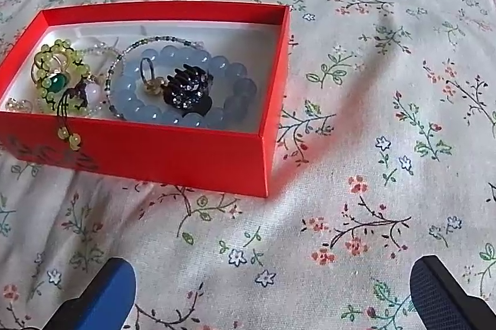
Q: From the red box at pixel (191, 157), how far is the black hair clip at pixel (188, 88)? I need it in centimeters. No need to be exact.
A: 3 cm
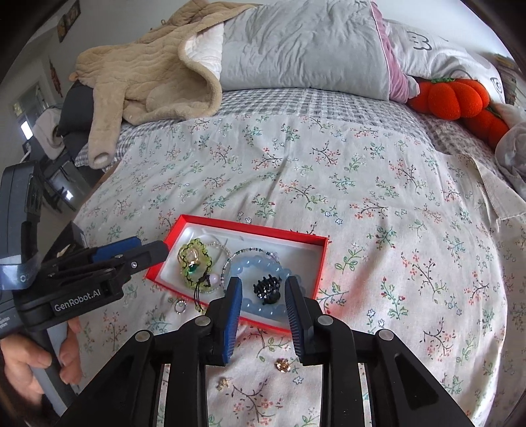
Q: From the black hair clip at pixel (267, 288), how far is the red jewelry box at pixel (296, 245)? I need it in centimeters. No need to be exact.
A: 5 cm
